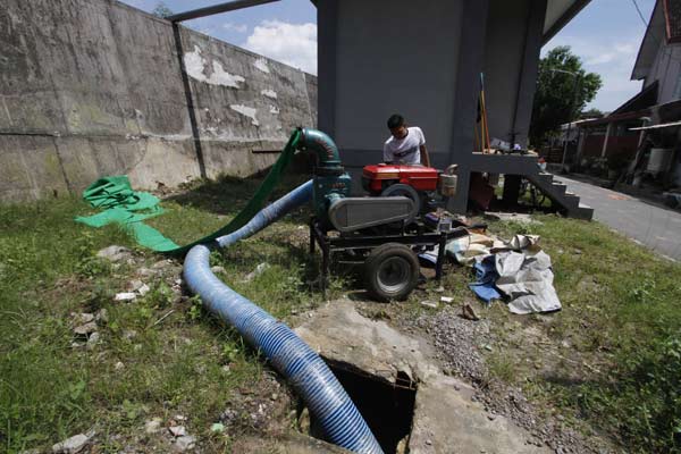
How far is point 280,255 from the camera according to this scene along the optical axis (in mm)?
3943

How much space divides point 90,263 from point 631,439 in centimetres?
422

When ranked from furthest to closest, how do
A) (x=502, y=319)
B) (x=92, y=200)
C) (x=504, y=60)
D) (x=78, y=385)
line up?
1. (x=504, y=60)
2. (x=92, y=200)
3. (x=502, y=319)
4. (x=78, y=385)

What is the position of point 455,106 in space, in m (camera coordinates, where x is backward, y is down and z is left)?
(-6.10, -2.19, -2.08)

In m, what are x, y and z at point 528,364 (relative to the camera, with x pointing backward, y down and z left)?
(-2.48, 1.02, -1.38)

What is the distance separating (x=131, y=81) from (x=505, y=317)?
7.49 meters

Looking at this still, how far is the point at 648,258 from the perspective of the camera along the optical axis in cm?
457

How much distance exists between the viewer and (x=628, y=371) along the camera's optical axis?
7.70ft

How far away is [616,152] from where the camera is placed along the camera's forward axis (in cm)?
1636

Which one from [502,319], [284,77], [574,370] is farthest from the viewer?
[284,77]

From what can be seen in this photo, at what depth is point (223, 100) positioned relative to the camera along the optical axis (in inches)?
348

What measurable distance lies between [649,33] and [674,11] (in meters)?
2.70

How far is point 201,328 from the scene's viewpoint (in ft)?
8.13

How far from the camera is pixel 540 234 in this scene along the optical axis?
530 cm

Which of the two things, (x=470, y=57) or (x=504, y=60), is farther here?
(x=504, y=60)

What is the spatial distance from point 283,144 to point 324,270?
353 inches

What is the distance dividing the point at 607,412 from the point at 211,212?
5447 mm

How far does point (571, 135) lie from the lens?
26.1 meters

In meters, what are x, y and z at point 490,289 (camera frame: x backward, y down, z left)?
(-3.43, 0.64, -1.53)

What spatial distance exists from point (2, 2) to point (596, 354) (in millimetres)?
8218

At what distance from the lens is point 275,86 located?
11.1 m

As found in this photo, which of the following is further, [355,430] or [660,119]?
[660,119]

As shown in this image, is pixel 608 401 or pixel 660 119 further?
pixel 660 119
